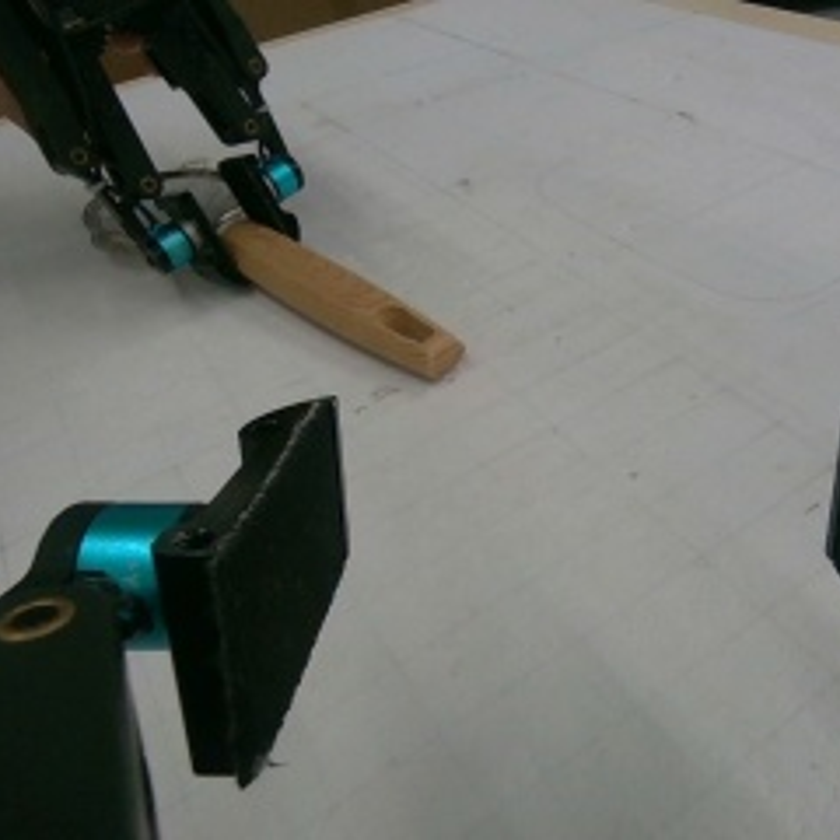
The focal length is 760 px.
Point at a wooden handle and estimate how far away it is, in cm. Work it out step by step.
Position in the image: (316, 288)
Endpoints: (323, 327), (355, 273)
Apparent size = sqrt((355 - 323)^2 + (327 - 273)^2) = 63 px
True size ≈ 2.2 cm
Distance = focal length * true size / apparent size = 760 * 2.2 / 63 = 26.5 cm
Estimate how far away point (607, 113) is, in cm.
38.6
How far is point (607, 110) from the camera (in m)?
0.392
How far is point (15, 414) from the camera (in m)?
0.250
